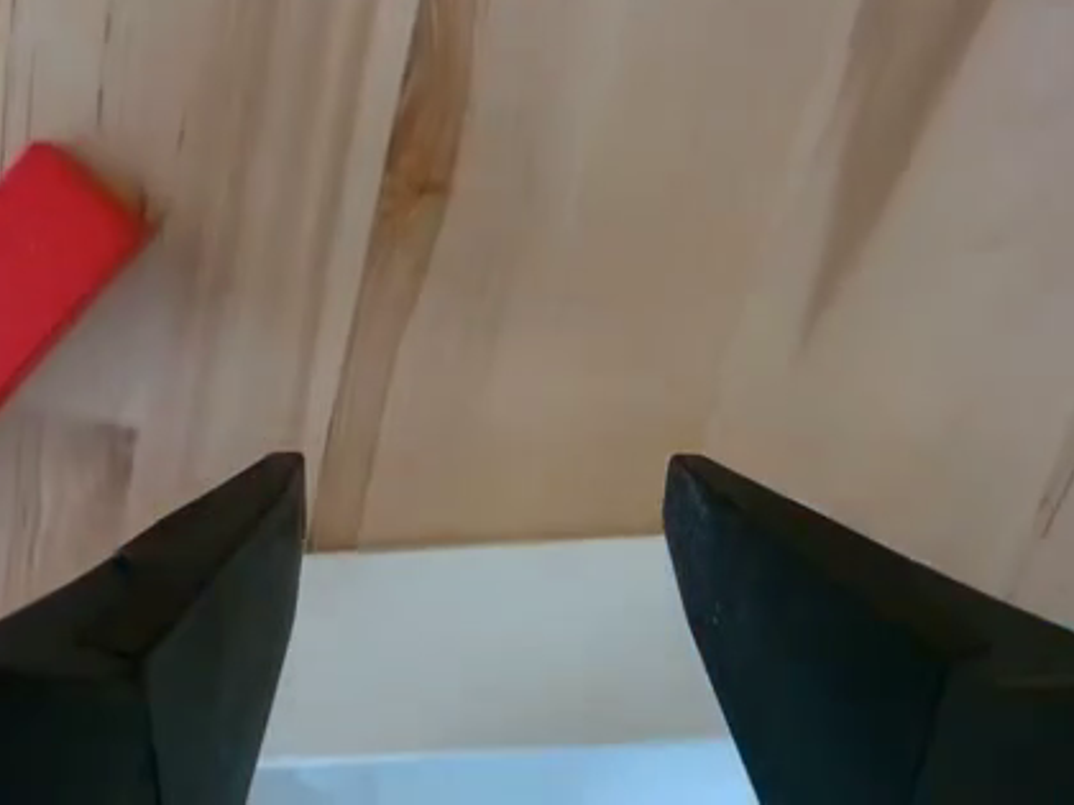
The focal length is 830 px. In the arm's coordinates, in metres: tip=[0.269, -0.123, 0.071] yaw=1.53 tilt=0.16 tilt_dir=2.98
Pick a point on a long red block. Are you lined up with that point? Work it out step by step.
Long red block: at (52, 233)
Spot straight below the gripper: (464, 366)
Offset right in the image: about -0.085 m
Offset up in the image: about 0.032 m
Image right, in the arm's axes = (cos(yaw), sin(yaw)) = (cos(1.53), sin(1.53)) = (0.041, 0.999)
Image up, in the arm's axes = (-sin(yaw), cos(yaw)) = (-0.999, 0.041)
Move = offset right * image right + offset up * image up = -0.085 * (0.041, 0.999) + 0.032 * (-0.999, 0.041) = (-0.035, -0.084) m
Goal = tip + move = (0.269, -0.123) + (-0.035, -0.084) = (0.234, -0.207) m
Length of the move = sqrt((-0.035)^2 + (-0.084)^2) = 0.091 m
Lined up (within 0.02 m)? 0.091 >= 0.02, so no
